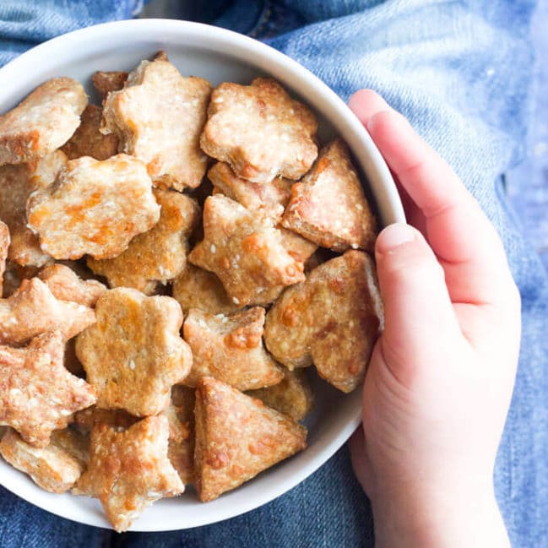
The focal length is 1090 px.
Q: Need depth of the triangle-shaped cracker at pixel (237, 438) from the camera. Give it in meters. Answer in a sentence.
A: I'd say 0.246 m.
Q: I'd like the distance from the camera to the spot at (228, 228). Give it in meters. Tell me briefly.
A: 0.239 m.
Q: camera to the spot at (67, 196) distance pls
Give it in meters. Answer in a sentence.
A: The depth is 0.236 m.
